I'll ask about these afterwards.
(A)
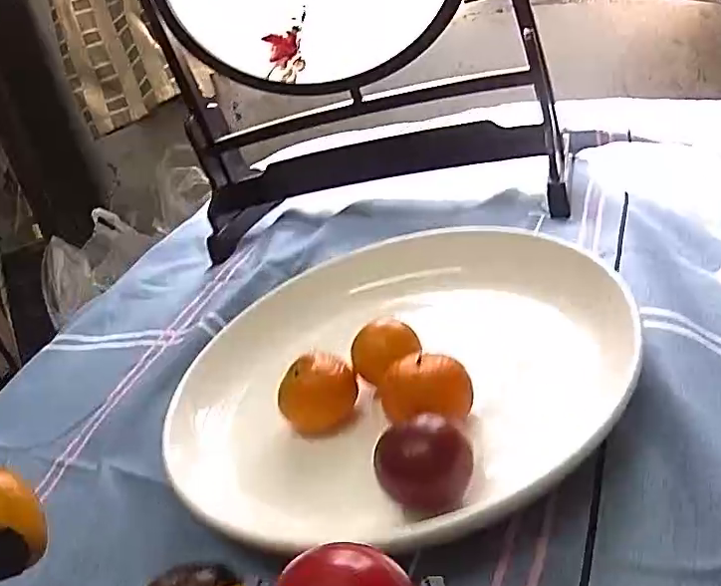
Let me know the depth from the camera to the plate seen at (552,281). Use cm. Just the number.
34.8
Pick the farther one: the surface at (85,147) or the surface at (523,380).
surface at (85,147)
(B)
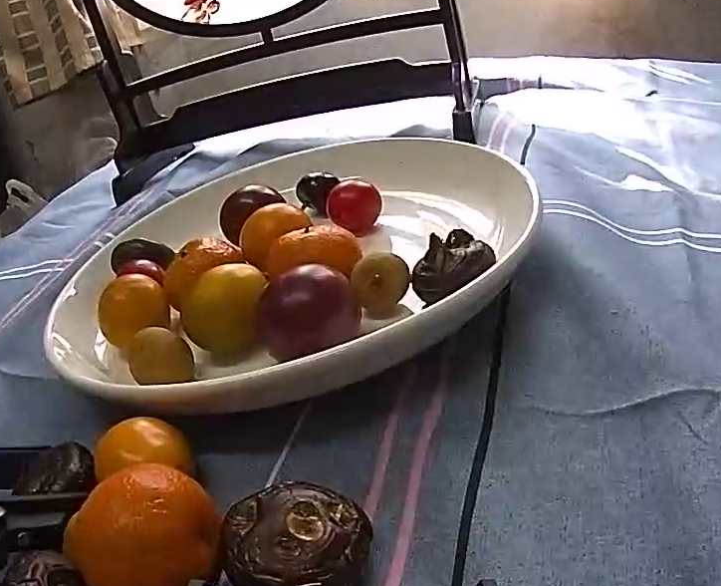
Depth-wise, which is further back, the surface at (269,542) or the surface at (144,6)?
surface at (144,6)
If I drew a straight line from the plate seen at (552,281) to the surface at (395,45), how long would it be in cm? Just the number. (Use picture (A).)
29.7
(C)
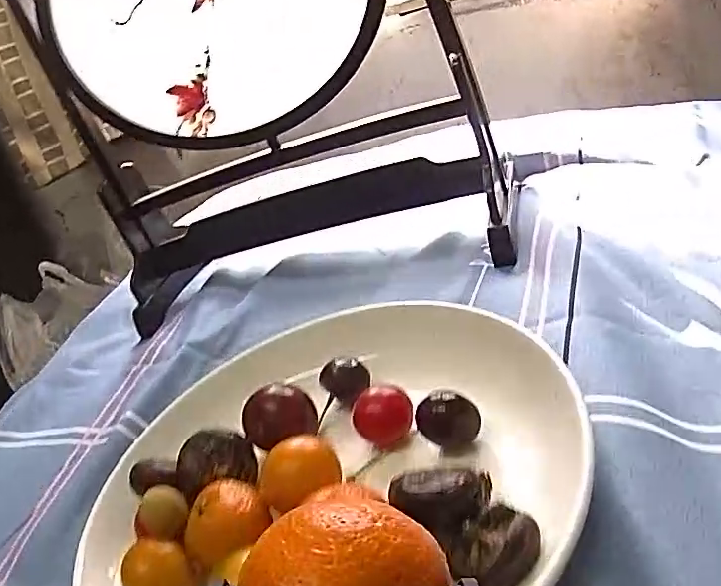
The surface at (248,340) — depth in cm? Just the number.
46.8
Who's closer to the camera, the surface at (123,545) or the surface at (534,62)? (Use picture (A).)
surface at (123,545)
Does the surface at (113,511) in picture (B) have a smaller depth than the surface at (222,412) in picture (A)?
Yes.
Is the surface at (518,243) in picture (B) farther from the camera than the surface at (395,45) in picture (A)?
No.
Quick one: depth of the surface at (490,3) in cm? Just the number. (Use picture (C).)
103.0
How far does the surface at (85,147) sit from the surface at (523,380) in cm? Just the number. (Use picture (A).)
166.3
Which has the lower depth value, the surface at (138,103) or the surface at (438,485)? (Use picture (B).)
surface at (438,485)
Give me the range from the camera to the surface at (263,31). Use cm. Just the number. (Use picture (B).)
55.1
